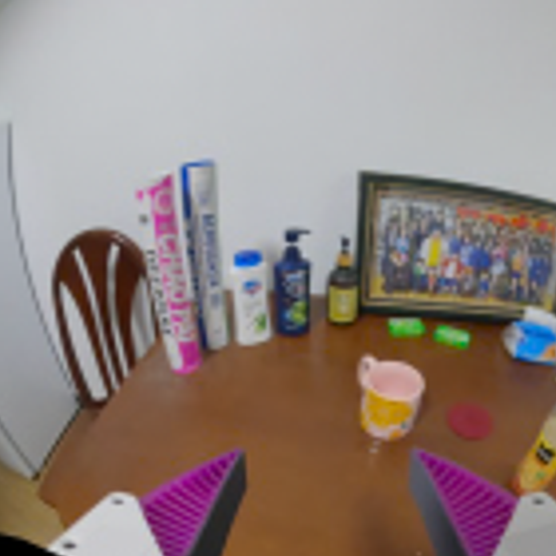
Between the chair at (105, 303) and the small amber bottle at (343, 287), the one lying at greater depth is the chair.
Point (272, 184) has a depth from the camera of nine hundred one millimetres.
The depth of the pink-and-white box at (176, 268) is six hundred ten millimetres.
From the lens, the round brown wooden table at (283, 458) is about four hundred eighty-eight millimetres away.
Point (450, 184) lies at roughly seven hundred thirty millimetres from the camera.
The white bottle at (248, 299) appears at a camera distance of seven hundred twenty-seven millimetres.
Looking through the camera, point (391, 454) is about four hundred seventy-four millimetres away.
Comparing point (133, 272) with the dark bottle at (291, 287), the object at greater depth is point (133, 272).
